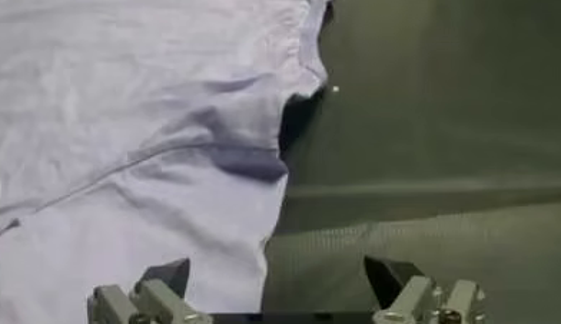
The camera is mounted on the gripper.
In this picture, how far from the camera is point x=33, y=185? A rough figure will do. approximately 31 centimetres
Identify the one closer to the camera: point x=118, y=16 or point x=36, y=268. point x=36, y=268
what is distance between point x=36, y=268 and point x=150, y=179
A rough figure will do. approximately 9 centimetres
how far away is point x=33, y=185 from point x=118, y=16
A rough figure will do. approximately 22 centimetres
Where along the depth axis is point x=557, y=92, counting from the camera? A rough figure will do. approximately 34 centimetres
